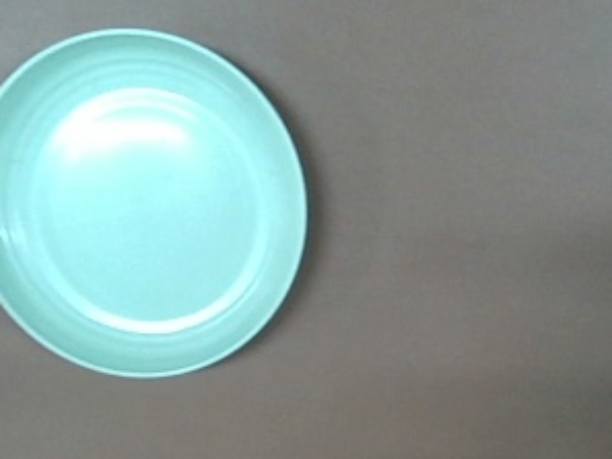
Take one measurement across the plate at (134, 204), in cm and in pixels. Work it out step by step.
Real span ≈ 19.9 cm
Opposite edges: (136, 29), (136, 377)
Apparent span = 377 - 29 = 348 px
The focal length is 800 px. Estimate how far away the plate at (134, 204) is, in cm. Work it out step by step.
Distance = focal length * real span / apparent span = 800 * 19.9 / 348 = 45.7 cm
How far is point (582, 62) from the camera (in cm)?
45.1
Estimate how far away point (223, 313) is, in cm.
48.8
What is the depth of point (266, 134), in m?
0.454
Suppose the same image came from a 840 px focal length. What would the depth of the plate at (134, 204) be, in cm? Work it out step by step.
Distance = focal length * real span / apparent span = 840 * 19.9 / 348 = 48.0 cm
